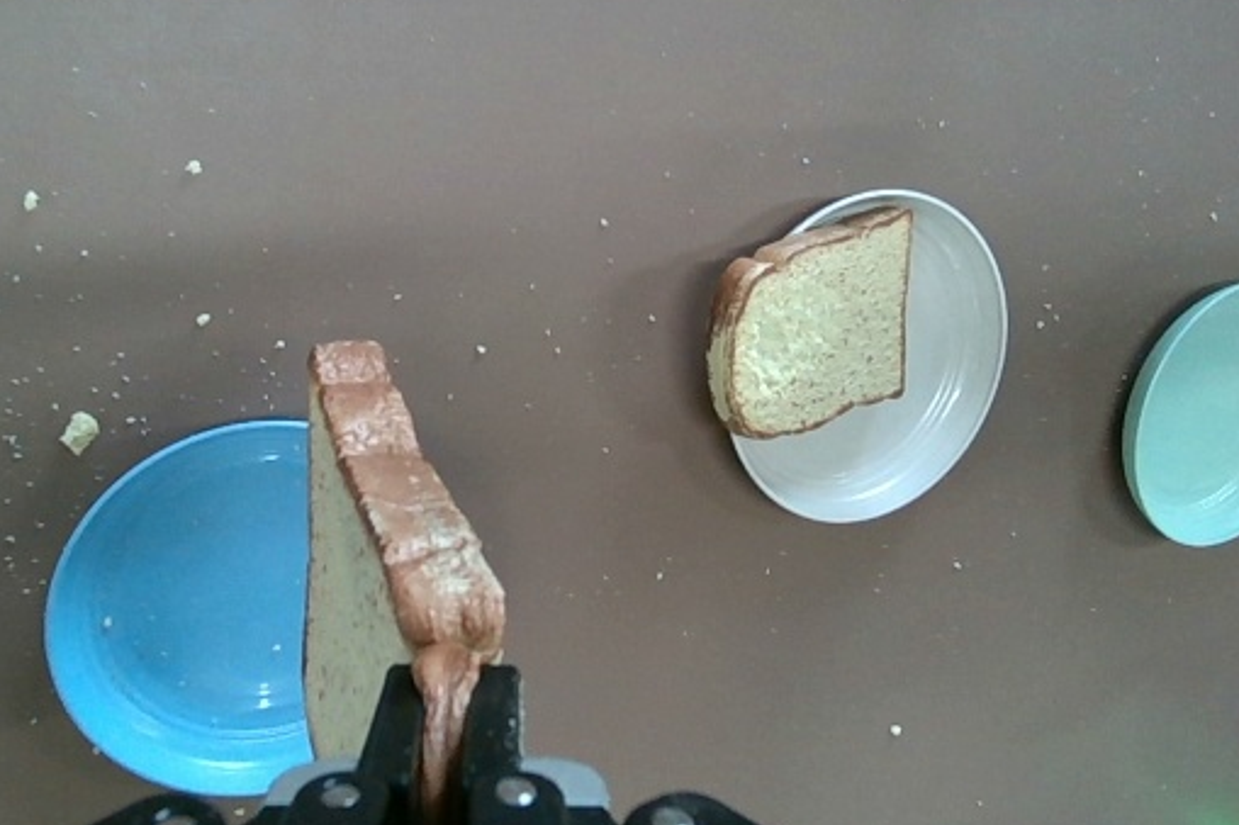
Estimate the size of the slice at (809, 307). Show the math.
Real size ≈ 10.9 cm
Edge pixels: (809, 232), (809, 429)
Size in pixels = 429 − 232 = 197 px
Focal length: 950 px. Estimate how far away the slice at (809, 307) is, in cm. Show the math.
Distance from the camera = focal length × real size ÷ size in pixels = 950 × 10.9 ÷ 197 = 52.6 cm
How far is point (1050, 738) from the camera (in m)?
0.710
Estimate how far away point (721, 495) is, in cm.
55.6
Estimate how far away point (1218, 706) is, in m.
0.775
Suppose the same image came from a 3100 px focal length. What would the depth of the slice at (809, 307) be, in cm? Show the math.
Distance from the camera = focal length × real size ÷ size in pixels = 3100 × 10.9 ÷ 197 = 171.5 cm
